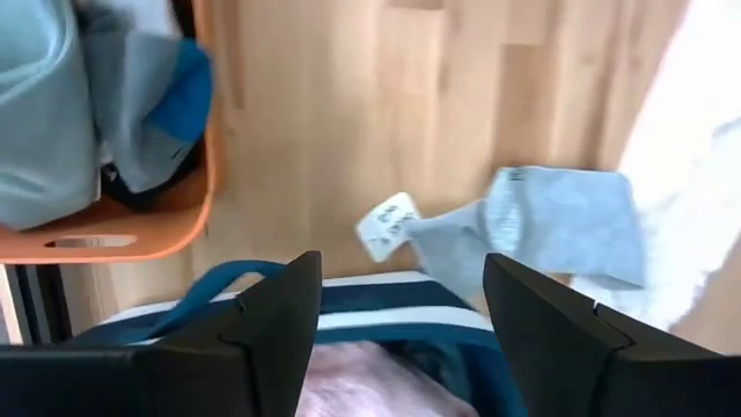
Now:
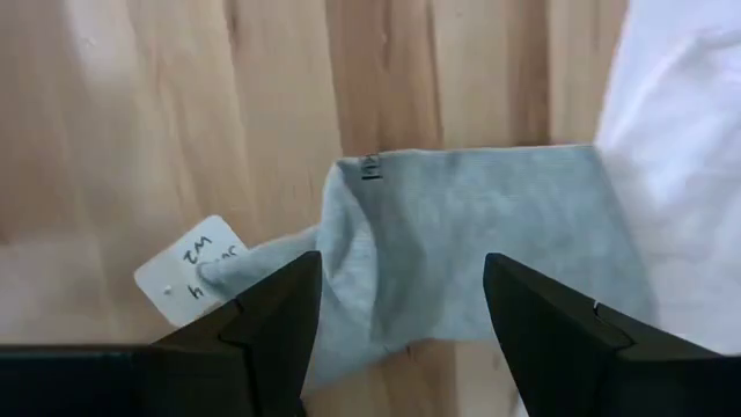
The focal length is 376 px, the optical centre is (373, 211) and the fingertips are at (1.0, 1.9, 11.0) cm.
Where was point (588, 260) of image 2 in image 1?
[616, 232]
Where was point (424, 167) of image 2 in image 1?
[543, 176]
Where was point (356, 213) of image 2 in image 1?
[510, 198]
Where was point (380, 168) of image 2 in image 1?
[522, 174]
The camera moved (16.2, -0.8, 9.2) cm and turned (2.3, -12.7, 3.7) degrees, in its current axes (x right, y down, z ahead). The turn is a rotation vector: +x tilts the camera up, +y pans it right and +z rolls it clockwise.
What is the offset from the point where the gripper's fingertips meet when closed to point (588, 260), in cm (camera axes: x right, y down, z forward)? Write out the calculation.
Match in image 1: (616, 232)
Lens distortion: small
Without the rotation = (616, 232) rotated by (-2.3, 12.7, -3.7) degrees = (759, 231)
Shift in x = 759 - 588 = 171 px
Pixels from centre = 759 - 373 = 386 px
Depth = (focal length * move right - pixels from centre * move ahead) / shift = (376 * 16.2 - 386 * 9.2) / 171 = (6091.2 - 3551.2) / 171 = 2540 / 171 = 14.9 cm
Right of the camera = (x - centre x) * depth / focal length = (588 - 373) * 14.9 / 376 = 8.5 cm
Down from the camera = (y - centre y) * depth / focal length = (260 - 211) * 14.9 / 376 = 1.9 cm
Offset = (right, down, depth) - fingertips = (8.5, 1.9, 14.9) - (1.0, 1.9, 11.0) = (7.5, 0.0, 3.9) cm
If I closed now, would that point be between the fingertips? no
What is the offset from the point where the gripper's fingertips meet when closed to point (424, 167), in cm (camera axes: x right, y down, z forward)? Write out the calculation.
Match in image 1: (543, 176)
Lens distortion: small
Without the rotation = (543, 176) rotated by (-2.3, 12.7, -3.7) degrees = (653, 172)
Shift in x = 653 - 424 = 229 px
Pixels from centre = 653 - 373 = 280 px
Depth = (focal length * move right - pixels from centre * move ahead) / shift = (376 * 16.2 - 280 * 9.2) / 229 = (6091.2 - 2576) / 229 = 3515.2 / 229 = 15.4 cm
Right of the camera = (x - centre x) * depth / focal length = (424 - 373) * 15.4 / 376 = 2.1 cm
Down from the camera = (y - centre y) * depth / focal length = (167 - 211) * 15.4 / 376 = -1.8 cm
Offset = (right, down, depth) - fingertips = (2.1, -1.8, 15.4) - (1.0, 1.9, 11.0) = (1.1, -3.7, 4.4) cm
If I closed now, would that point be between the fingertips? no
